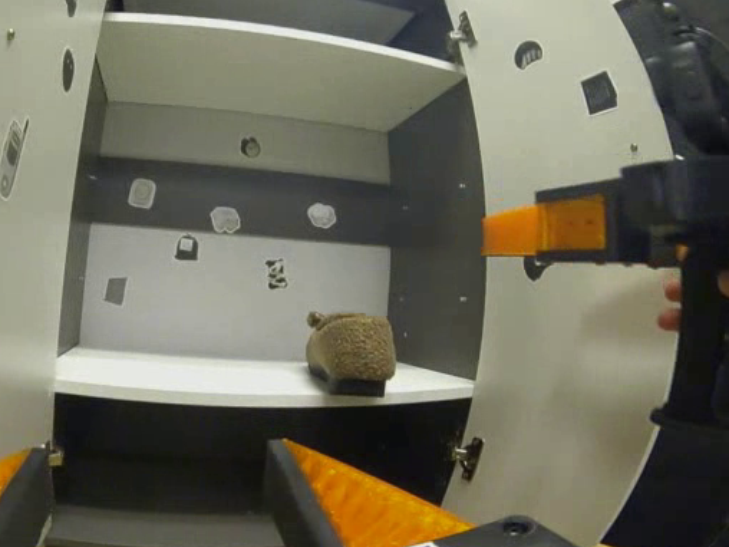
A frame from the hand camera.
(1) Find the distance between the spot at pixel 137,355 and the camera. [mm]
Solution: Its depth is about 605 mm.
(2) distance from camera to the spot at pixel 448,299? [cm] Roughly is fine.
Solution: Approximately 67 cm.
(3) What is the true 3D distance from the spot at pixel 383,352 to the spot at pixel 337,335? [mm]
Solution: Looks like 53 mm.
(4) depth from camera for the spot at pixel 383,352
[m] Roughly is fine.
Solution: Close to 0.48 m.
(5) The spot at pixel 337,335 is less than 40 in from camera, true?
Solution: Yep
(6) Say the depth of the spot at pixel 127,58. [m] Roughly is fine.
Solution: About 0.52 m.
